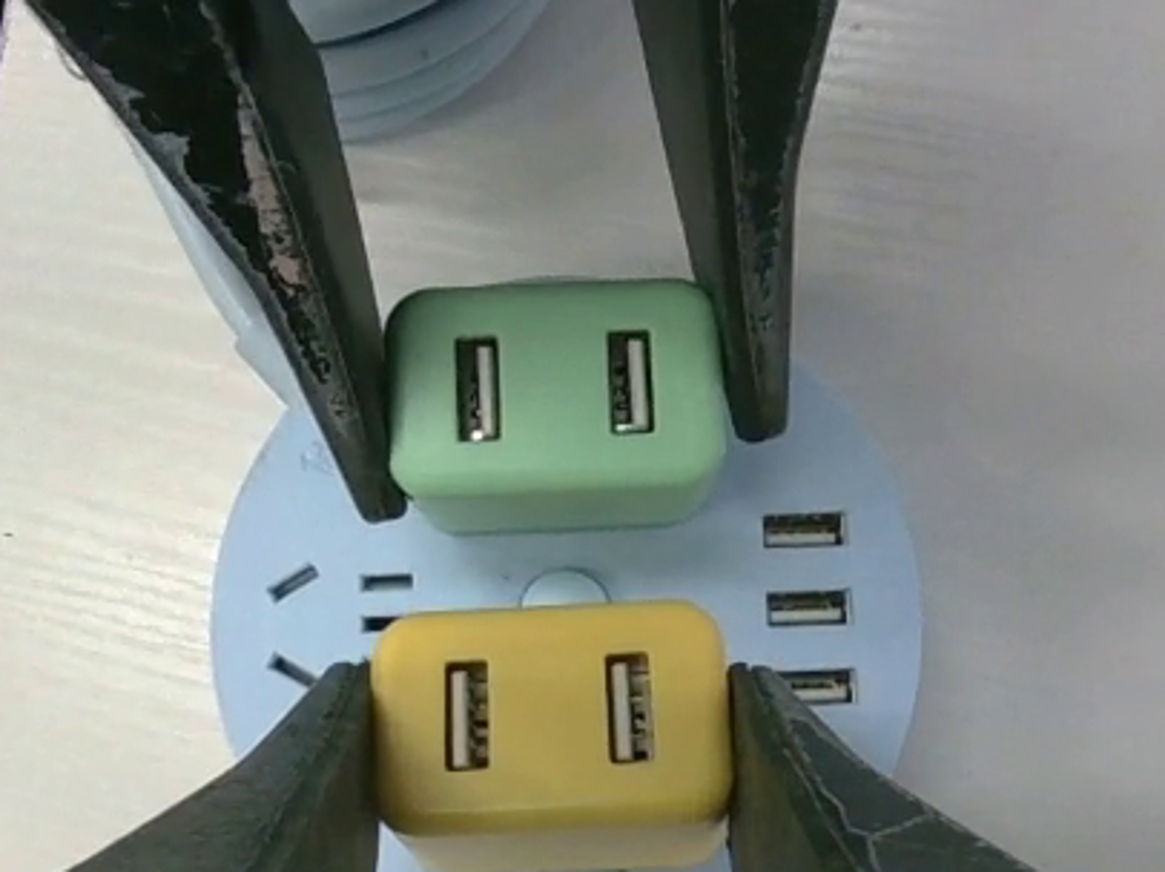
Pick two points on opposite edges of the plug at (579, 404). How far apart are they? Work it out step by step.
Real size ≈ 3.8 cm
Endpoints: (394, 412), (721, 399)
Apparent size = sqrt((721 - 394)^2 + (412 - 399)^2) = 327 px
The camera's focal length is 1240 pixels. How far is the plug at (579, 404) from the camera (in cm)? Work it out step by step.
Depth = focal length * real size / apparent size = 1240 * 3.8 / 327 = 14.4 cm
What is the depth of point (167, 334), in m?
0.23
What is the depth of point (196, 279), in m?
0.23
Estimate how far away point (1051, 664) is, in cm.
21.5
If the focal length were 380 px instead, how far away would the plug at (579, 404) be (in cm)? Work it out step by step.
Depth = focal length * real size / apparent size = 380 * 3.8 / 327 = 4.4 cm
